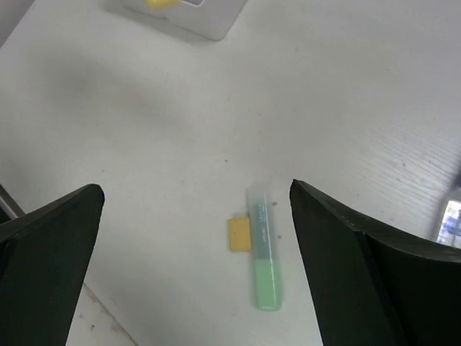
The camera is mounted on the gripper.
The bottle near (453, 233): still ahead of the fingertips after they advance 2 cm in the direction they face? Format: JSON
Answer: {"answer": true}
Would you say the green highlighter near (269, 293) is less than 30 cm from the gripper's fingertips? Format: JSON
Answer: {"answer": true}
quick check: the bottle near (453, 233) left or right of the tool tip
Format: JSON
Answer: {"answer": "right"}
